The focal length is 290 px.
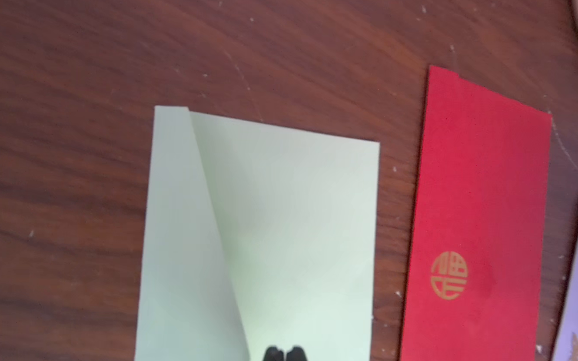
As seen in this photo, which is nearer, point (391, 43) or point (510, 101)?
point (391, 43)

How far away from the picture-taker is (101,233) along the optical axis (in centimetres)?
11.2

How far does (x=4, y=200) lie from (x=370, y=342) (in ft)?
0.56

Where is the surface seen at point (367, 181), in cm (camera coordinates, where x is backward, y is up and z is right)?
(-15.5, -0.1, 4.1)

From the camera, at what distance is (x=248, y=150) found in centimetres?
13.4

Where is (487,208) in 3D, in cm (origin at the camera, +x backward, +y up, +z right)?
(-18.3, -1.6, 12.2)

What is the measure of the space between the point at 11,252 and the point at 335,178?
0.13 m

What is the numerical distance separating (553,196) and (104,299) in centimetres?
27.5

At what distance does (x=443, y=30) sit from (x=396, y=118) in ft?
0.20

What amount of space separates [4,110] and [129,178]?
46mm

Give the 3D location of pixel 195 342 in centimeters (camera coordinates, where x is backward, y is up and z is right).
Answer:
(-12.2, -6.4, -4.0)

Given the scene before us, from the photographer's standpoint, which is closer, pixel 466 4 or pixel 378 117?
pixel 378 117

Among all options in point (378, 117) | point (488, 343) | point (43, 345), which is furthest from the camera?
point (488, 343)

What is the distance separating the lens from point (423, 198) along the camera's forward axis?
0.544 feet

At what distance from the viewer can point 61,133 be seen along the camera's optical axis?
10.9 cm

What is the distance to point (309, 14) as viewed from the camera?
0.483 feet

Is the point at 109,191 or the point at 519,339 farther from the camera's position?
the point at 519,339

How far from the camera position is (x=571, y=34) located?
0.22 m

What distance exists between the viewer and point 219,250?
0.13 m

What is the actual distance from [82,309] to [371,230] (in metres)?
0.13

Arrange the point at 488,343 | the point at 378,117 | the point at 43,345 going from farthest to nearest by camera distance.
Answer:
the point at 488,343, the point at 378,117, the point at 43,345

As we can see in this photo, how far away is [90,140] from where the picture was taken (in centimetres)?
11.2

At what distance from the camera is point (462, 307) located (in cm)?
17.3
